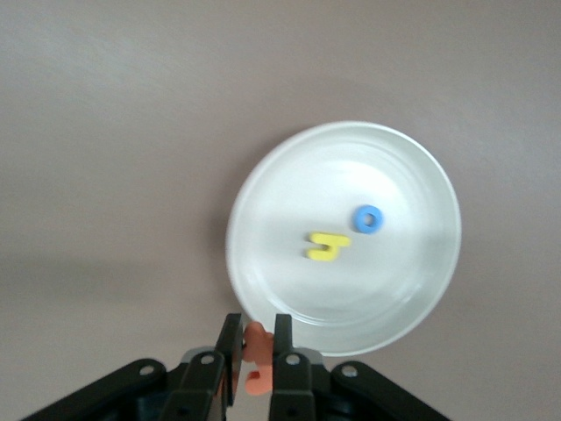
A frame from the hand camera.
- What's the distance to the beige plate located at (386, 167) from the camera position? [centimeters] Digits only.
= 28.9
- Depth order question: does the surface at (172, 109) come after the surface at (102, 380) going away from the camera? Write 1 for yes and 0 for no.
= 1
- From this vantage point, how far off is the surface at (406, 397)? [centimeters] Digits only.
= 9.8
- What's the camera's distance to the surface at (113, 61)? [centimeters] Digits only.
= 25.2
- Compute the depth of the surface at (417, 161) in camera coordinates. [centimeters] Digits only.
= 28.1
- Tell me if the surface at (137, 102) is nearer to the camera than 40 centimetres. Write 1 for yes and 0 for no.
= 1
